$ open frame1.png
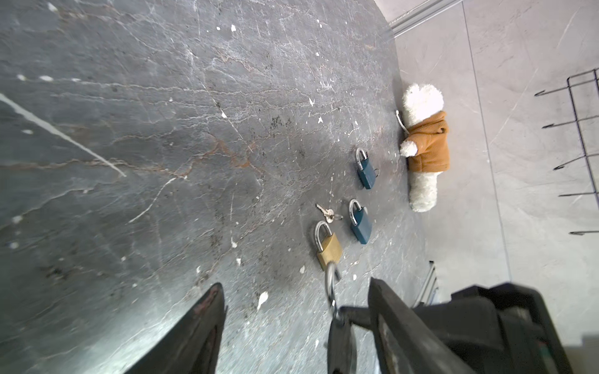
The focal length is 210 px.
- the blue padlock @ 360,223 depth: 29.0 centimetres
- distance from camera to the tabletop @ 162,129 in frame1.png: 13.1 centimetres
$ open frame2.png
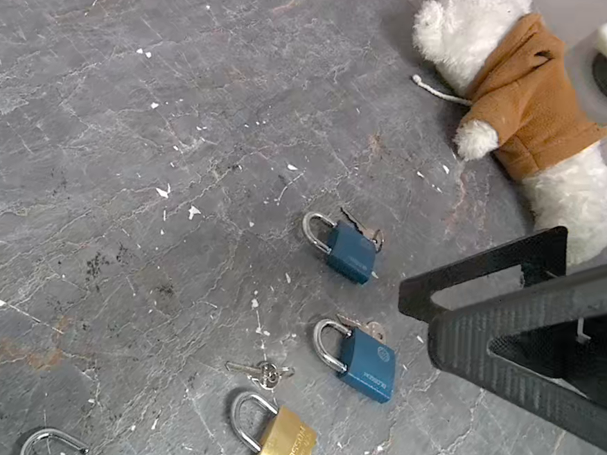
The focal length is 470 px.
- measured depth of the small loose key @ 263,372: 28.6 centimetres
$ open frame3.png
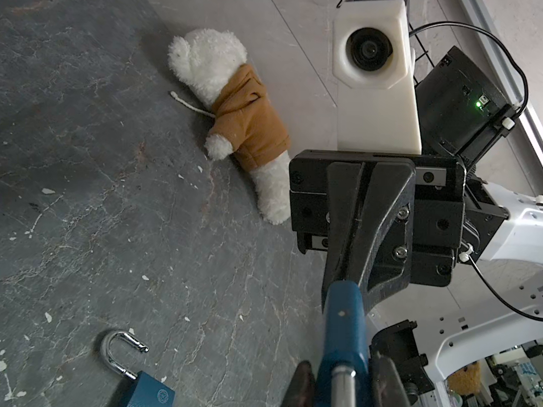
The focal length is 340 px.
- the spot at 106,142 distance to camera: 40.9 centimetres
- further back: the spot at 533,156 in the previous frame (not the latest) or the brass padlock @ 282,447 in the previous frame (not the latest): The spot at 533,156 in the previous frame (not the latest)
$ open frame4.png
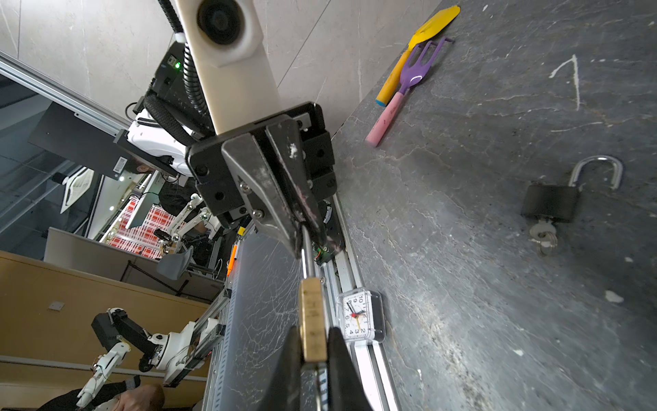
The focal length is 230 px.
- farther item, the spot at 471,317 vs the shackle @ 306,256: The spot at 471,317
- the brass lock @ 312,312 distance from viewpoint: 8.1 centimetres
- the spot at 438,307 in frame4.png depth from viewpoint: 24.7 centimetres
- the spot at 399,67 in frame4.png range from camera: 45.9 centimetres
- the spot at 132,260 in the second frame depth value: 27.0 centimetres
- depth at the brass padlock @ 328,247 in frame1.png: 23.1 centimetres
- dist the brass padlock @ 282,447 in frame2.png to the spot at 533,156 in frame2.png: 43.7 centimetres
